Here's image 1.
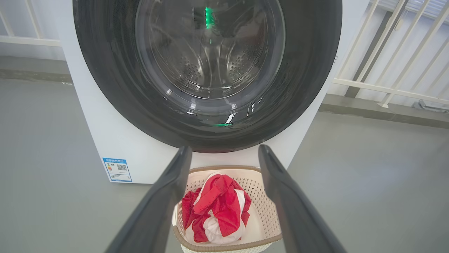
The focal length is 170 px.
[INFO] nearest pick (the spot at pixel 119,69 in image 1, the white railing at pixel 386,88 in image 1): The spot at pixel 119,69 in image 1.
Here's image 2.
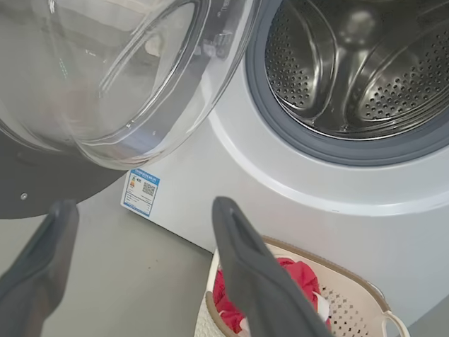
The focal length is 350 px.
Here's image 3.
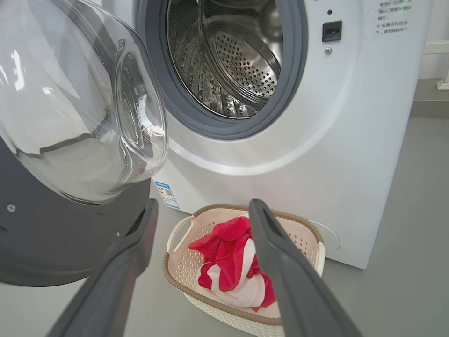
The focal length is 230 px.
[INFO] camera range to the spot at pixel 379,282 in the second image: 0.642 meters.
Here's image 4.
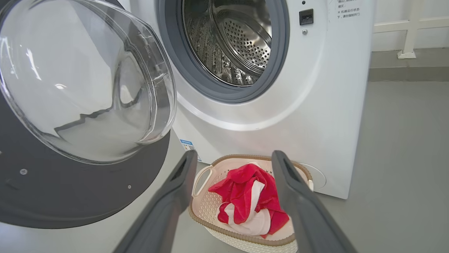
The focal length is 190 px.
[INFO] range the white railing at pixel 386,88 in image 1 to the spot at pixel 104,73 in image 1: 1.897 meters.
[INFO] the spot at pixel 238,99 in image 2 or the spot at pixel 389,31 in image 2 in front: The spot at pixel 238,99 in image 2.
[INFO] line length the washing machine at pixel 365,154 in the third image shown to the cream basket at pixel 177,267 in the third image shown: 0.388 meters.
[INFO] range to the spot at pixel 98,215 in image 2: 0.709 meters.
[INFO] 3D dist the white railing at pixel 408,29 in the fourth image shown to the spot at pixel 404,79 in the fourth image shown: 0.219 meters.
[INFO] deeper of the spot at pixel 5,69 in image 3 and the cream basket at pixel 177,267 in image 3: The cream basket at pixel 177,267 in image 3.
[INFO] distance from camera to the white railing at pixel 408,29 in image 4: 0.781 meters.
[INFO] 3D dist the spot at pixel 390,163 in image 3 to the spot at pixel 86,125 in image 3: 0.392 meters.
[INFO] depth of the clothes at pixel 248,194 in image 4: 0.436 meters.
